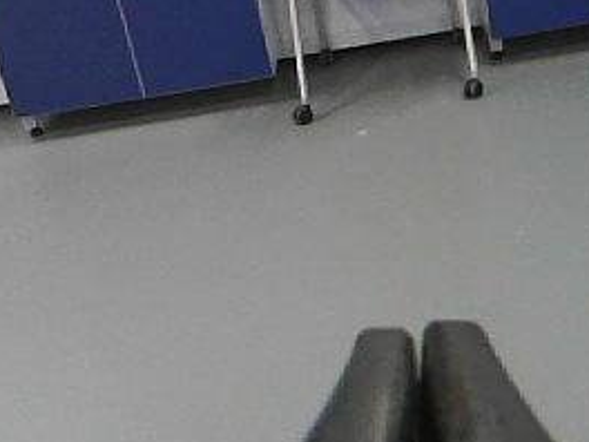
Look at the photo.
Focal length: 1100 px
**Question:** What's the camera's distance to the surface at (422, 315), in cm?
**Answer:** 207 centimetres

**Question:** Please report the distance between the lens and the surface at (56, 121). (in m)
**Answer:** 3.34 metres

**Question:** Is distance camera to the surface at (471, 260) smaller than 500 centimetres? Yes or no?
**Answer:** yes

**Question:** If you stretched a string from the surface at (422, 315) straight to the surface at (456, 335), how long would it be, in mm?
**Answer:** 1980 millimetres

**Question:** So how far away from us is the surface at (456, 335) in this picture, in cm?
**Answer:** 11 centimetres

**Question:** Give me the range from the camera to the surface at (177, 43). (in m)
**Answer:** 3.25 metres

